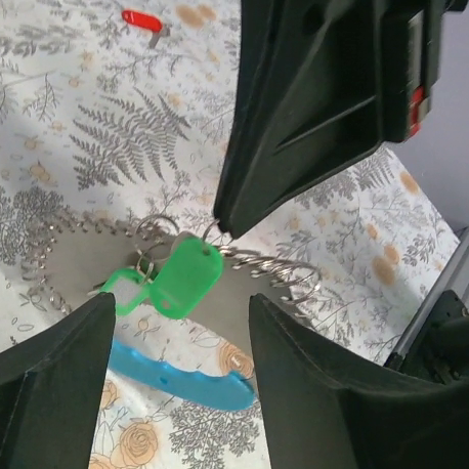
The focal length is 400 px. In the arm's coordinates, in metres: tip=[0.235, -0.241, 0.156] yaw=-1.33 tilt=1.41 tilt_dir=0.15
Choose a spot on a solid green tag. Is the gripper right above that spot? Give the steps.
Solid green tag: pixel (193, 270)
Where the gripper would land: (73, 375)
Gap right in the image ≈ 0.008 m
Gap up in the image ≈ 0.016 m
Image right, in the arm's axes = (cos(yaw), sin(yaw)) = (cos(-1.33), sin(-1.33)) = (0.238, -0.971)
Image up, in the arm's axes = (-sin(yaw), cos(yaw)) = (0.971, 0.238)
Move = gap right * image right + gap up * image up = 0.008 * (0.238, -0.971) + 0.016 * (0.971, 0.238) = (0.017, -0.004) m
New position = tip + move = (0.235, -0.241) + (0.017, -0.004) = (0.252, -0.245) m
Distance to move = sqrt(0.017^2 + (-0.004)^2) = 0.017 m
Lined up (within 0.02 m)? 0.017 < 0.02, so yes
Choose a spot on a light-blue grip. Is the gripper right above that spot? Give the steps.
Light-blue grip: pixel (229, 393)
Where the gripper would land: (73, 375)
Gap right in the image ≈ 0.066 m
Gap up in the image ≈ -0.018 m
Image right, in the arm's axes = (cos(yaw), sin(yaw)) = (cos(-1.33), sin(-1.33)) = (0.238, -0.971)
Image up, in the arm's axes = (-sin(yaw), cos(yaw)) = (0.971, 0.238)
Move = gap right * image right + gap up * image up = 0.066 * (0.238, -0.971) + (-0.018) * (0.971, 0.238) = (-0.002, -0.068) m
New position = tip + move = (0.235, -0.241) + (-0.002, -0.068) = (0.233, -0.309) m
Distance to move = sqrt((-0.002)^2 + (-0.068)^2) = 0.068 m
Lined up (within 0.02 m)? 0.068 >= 0.02, so no
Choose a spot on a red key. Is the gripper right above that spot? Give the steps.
Red key: pixel (144, 20)
Where the gripper would land: (73, 375)
Gap right in the image ≈ 0.024 m
Gap up in the image ≈ 0.398 m
Image right, in the arm's axes = (cos(yaw), sin(yaw)) = (cos(-1.33), sin(-1.33)) = (0.238, -0.971)
Image up, in the arm's axes = (-sin(yaw), cos(yaw)) = (0.971, 0.238)
Move = gap right * image right + gap up * image up = 0.024 * (0.238, -0.971) + 0.398 * (0.971, 0.238) = (0.392, 0.071) m
New position = tip + move = (0.235, -0.241) + (0.392, 0.071) = (0.627, -0.170) m
Distance to move = sqrt(0.392^2 + 0.071^2) = 0.398 m
Lined up (within 0.02 m)? 0.398 >= 0.02, so no
